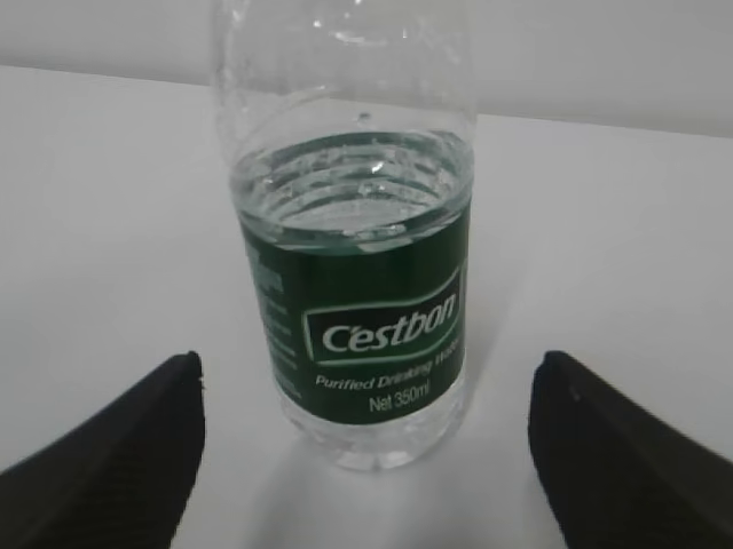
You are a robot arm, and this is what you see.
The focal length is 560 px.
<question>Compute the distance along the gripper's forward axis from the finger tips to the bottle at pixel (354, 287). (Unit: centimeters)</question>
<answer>0.8</answer>
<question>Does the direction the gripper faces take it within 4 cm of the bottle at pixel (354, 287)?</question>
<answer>yep</answer>
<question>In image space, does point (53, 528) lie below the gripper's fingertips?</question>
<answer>yep</answer>
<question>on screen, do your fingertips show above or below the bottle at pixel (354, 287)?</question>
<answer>below</answer>
